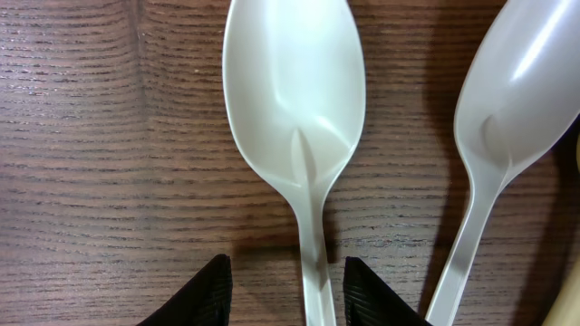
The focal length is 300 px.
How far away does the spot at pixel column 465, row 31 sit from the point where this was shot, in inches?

Its depth is about 3.4 inches.

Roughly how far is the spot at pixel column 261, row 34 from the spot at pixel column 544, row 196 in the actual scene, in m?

Estimated: 0.112 meters.

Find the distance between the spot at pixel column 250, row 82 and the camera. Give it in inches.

Depth: 3.3 inches.

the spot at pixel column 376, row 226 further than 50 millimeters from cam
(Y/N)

Y

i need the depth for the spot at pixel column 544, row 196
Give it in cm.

The depth is 10.4 centimeters.

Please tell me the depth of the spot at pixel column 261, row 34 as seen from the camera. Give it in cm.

It's about 7.9 centimeters away.

